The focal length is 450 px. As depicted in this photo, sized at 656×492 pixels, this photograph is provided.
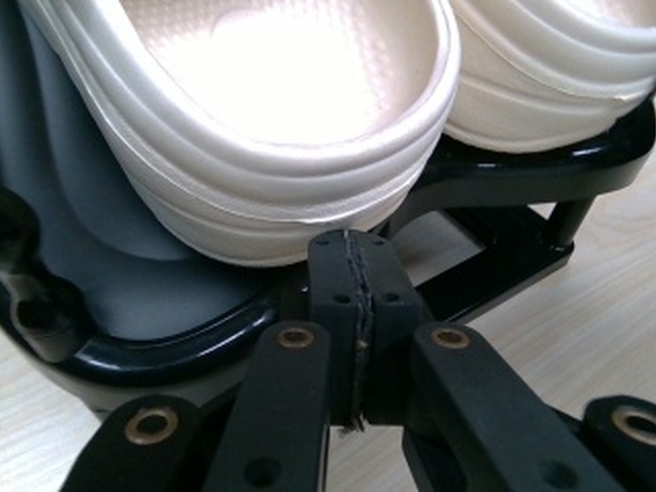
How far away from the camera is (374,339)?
0.080 m

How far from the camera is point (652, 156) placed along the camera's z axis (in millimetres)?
367

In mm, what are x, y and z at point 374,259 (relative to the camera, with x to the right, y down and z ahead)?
(10, 3, 94)

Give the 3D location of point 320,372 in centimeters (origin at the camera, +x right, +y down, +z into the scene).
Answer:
(-0.1, 1.8, 6.4)

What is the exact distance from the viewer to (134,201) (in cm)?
14.0

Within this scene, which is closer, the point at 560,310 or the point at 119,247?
the point at 119,247

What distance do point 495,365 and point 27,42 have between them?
177mm

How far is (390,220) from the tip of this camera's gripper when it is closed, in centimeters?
3.9

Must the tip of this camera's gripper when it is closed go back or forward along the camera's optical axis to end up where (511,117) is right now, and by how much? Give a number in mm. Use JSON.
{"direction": "forward", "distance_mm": 39}

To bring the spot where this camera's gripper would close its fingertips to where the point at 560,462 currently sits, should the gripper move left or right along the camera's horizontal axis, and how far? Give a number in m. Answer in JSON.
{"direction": "right", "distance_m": 0.022}

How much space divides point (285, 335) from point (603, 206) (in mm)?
325

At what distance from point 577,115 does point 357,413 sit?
0.126m

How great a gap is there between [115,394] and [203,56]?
94 millimetres

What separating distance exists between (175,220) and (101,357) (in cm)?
4.3

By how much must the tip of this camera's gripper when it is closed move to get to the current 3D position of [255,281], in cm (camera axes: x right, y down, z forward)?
(-2.4, 0.2, 0.5)

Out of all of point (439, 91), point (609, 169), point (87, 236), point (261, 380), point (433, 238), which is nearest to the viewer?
point (261, 380)

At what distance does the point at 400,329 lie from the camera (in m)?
0.080

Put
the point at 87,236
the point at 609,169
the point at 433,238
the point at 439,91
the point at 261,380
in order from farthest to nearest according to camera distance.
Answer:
the point at 433,238, the point at 609,169, the point at 87,236, the point at 439,91, the point at 261,380

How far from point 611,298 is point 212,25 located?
0.857 feet

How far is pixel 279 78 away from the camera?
0.126m

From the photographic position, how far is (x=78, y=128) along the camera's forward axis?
144 mm

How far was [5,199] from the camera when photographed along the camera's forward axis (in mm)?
85

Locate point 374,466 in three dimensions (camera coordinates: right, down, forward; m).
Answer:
(0.020, 0.098, 0.199)

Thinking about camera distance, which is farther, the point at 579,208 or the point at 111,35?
the point at 579,208

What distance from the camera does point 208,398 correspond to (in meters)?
0.118

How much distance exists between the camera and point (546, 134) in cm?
15.7

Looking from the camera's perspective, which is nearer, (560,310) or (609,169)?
(609,169)
